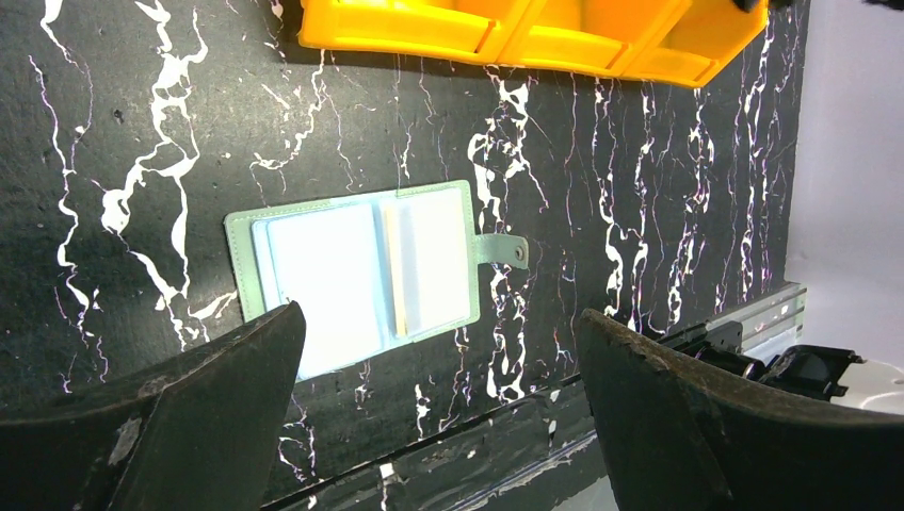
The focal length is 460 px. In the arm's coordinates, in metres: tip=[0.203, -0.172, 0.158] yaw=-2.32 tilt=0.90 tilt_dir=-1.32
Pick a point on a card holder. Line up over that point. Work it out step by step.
Card holder: at (371, 256)
Going straight down, the gripper lands at: (303, 260)
Gap right in the picture ≈ 0.042 m
Gap up in the picture ≈ 0.000 m
Picture right, in the arm's axes = (cos(yaw), sin(yaw)) = (cos(-2.32), sin(-2.32)) = (-0.681, -0.732)
Picture up, in the arm's axes = (-sin(yaw), cos(yaw)) = (0.732, -0.681)
Move = gap right · picture right + gap up · picture up = 0.042 · (-0.681, -0.732) + 0.000 · (0.732, -0.681) = (-0.029, -0.031) m
Goal = tip + move = (0.203, -0.172) + (-0.029, -0.031) = (0.174, -0.203) m
Distance to move = √((-0.029)² + (-0.031)²) = 0.042 m
Already lined up (within 0.02 m)? 0.042 ≥ 0.02, so no
